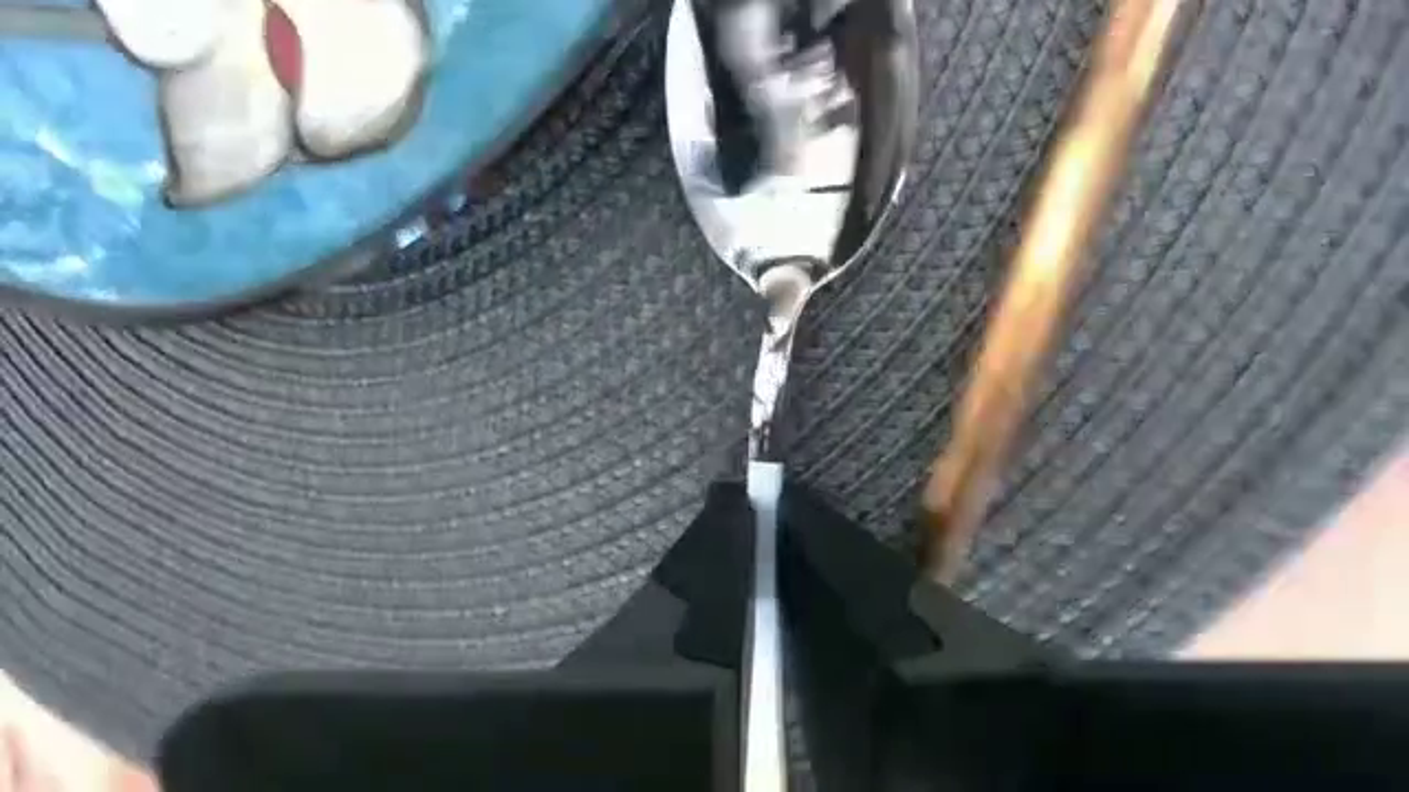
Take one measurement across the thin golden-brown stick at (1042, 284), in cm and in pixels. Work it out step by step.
True size ≈ 1.0 cm
Edge pixels: (1006, 271), (1074, 297)
Size in the image = √((1074 - 1006)² + (297 - 271)²) = 73 px
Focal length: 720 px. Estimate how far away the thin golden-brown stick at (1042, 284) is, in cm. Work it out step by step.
Depth = focal length · true size / size in the image = 720 · 1.0 / 73 = 9.9 cm
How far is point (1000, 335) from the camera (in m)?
0.096
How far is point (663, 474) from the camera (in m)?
0.115
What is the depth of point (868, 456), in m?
0.105
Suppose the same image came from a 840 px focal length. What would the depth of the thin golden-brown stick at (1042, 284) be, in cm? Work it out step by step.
Depth = focal length · true size / size in the image = 840 · 1.0 / 73 = 11.5 cm
